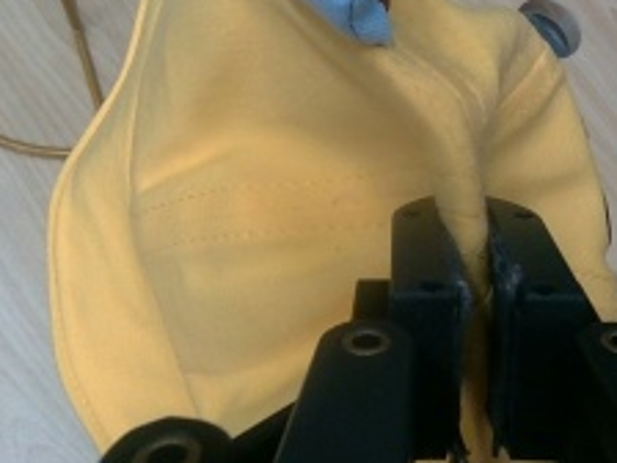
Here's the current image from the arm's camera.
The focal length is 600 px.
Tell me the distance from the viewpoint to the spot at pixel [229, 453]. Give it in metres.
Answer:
That's 0.062 m.
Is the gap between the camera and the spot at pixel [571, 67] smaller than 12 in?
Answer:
nope
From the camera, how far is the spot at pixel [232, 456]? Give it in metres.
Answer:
The spot at pixel [232, 456] sits about 0.063 m away.
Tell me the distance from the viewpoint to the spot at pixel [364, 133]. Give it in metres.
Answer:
I'd say 0.138 m.
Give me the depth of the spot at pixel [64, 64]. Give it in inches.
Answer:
Approximately 13.9 in.
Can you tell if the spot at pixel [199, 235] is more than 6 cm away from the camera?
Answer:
yep
